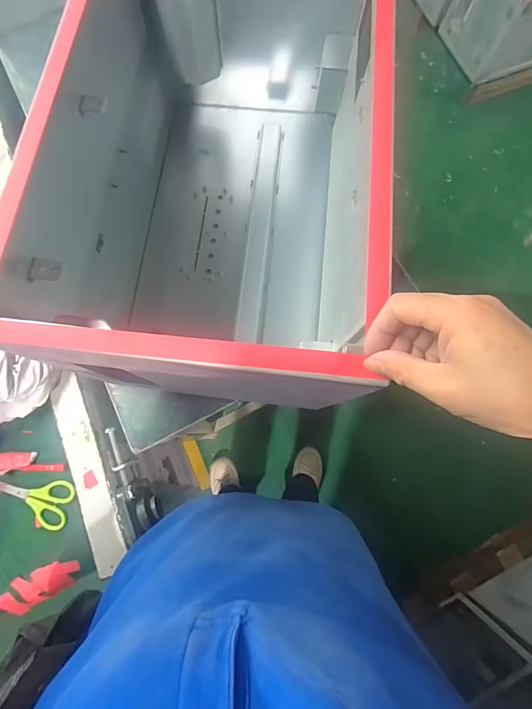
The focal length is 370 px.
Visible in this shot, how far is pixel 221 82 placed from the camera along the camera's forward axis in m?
0.615

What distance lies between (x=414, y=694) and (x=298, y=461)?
988mm

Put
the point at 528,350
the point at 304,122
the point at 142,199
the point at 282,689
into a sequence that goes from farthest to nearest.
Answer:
the point at 304,122 > the point at 142,199 > the point at 282,689 > the point at 528,350

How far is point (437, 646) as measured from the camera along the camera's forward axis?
1.119 meters

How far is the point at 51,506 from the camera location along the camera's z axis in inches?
20.56

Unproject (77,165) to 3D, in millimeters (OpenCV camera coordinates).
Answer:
(-204, -206, 374)

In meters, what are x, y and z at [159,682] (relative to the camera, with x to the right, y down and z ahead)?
(-0.056, 0.165, 0.207)

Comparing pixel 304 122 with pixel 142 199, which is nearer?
pixel 142 199

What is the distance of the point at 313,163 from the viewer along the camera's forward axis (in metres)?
0.650

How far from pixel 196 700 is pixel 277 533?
21.6 cm

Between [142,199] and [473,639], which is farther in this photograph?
[473,639]

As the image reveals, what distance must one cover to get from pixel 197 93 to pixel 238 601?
0.738 meters

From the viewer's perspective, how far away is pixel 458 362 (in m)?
0.196

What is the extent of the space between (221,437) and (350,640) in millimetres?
1034

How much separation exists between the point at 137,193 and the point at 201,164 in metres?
0.180

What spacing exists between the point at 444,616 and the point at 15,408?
1.188m

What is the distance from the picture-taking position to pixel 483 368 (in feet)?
0.613

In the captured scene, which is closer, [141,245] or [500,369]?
[500,369]

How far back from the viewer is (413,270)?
1457 millimetres

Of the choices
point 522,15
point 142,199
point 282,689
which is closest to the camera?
point 282,689

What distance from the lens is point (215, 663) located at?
0.214 meters

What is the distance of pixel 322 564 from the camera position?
35.1 centimetres

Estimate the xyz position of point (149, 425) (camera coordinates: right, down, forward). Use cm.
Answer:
(-17.2, 9.7, 54.7)
